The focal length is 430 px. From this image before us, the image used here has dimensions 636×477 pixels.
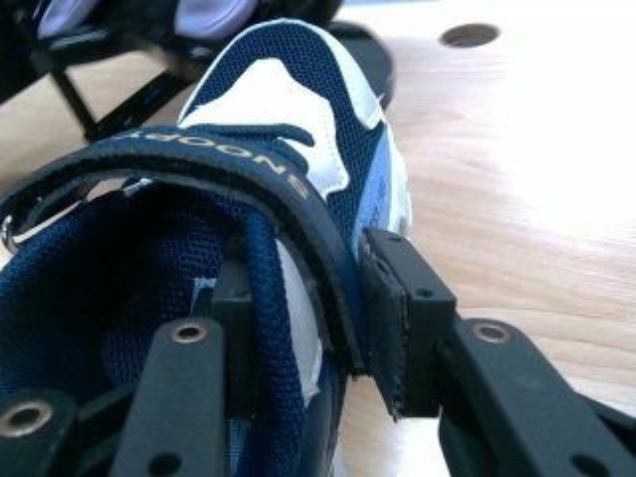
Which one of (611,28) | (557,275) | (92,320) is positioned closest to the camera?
(92,320)

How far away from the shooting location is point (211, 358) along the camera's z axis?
6.2 cm

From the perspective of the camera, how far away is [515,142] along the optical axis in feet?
0.962

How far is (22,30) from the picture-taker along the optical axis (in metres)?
0.325

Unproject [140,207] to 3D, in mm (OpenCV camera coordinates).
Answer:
(-44, -8, 102)

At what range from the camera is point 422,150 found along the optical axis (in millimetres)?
304

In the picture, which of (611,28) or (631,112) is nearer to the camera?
(631,112)

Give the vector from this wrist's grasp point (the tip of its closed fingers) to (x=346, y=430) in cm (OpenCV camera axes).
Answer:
(1.4, 7.5, 7.3)

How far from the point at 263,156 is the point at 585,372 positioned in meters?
0.172

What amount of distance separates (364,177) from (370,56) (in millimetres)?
284

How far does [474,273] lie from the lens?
22.9 cm

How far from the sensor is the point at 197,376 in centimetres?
5.9

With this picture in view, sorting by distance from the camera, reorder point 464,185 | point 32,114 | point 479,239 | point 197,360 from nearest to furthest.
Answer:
point 197,360, point 479,239, point 464,185, point 32,114

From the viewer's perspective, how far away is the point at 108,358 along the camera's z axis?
103mm

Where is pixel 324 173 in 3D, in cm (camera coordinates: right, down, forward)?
(0.2, -2.0, 13.5)

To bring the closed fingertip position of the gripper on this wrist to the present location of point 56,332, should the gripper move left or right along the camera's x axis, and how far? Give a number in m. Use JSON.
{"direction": "left", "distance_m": 0.055}

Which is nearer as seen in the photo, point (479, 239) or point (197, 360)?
point (197, 360)

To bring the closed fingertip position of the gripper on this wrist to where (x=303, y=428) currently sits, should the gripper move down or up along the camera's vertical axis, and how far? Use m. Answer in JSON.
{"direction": "down", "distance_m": 0.029}

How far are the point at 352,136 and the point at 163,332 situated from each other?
0.106 metres

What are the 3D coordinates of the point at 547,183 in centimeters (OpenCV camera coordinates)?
(13.2, -3.2, 26.3)

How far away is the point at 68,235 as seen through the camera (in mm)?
86

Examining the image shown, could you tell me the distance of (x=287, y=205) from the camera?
0.272 ft

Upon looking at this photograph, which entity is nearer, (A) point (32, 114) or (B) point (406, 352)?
(B) point (406, 352)

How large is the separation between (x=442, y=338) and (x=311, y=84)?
0.112 m

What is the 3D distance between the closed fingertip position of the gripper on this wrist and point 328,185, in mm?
31

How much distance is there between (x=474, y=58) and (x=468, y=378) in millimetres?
371

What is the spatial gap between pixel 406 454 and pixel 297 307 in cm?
12.2
